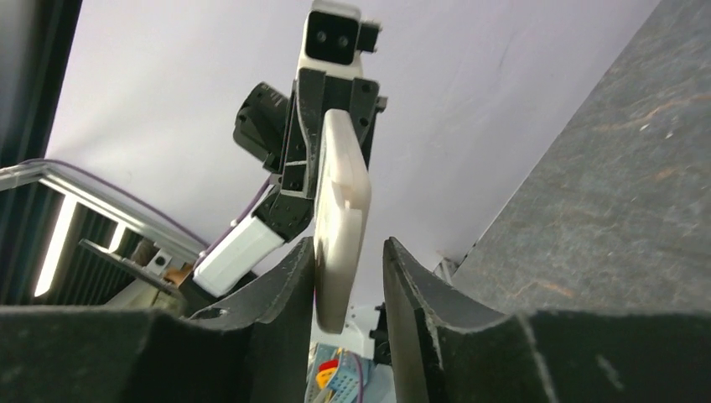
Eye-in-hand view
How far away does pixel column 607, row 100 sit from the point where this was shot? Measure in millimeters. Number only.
566
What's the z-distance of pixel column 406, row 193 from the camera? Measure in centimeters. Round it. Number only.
79
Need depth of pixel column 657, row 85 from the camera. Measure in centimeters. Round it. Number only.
48
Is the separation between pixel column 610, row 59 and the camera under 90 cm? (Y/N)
Y.
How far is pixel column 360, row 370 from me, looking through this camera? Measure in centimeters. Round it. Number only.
83
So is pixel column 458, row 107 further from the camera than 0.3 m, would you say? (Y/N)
Y.
